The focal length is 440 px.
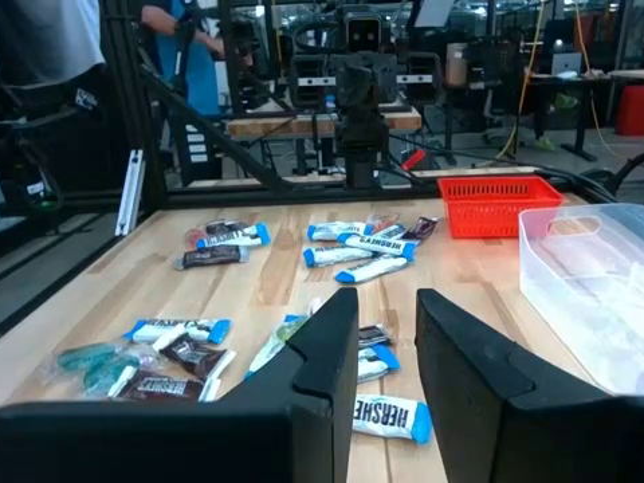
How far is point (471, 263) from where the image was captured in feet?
1.65

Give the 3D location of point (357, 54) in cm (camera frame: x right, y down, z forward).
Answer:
(4.4, -23.0, 53.2)

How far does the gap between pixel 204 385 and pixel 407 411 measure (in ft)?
0.52

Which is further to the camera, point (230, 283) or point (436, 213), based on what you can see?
point (436, 213)

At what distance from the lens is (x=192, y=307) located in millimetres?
466

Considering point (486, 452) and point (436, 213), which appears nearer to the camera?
point (486, 452)

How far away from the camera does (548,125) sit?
393.5 cm

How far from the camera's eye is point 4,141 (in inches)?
28.70

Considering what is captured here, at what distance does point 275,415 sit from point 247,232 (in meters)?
0.58

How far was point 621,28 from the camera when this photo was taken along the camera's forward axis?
3.42 m

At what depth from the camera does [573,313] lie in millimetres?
334

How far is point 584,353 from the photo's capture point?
0.33 meters

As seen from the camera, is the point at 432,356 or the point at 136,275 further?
the point at 136,275

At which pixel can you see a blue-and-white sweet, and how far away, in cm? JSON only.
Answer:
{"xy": [384, 419], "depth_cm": 29.0}

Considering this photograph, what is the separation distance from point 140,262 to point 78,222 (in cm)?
30.7

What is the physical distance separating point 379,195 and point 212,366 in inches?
18.08

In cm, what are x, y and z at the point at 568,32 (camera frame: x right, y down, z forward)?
(204.4, -173.2, 343.9)

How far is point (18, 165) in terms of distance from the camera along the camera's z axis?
77.9 cm
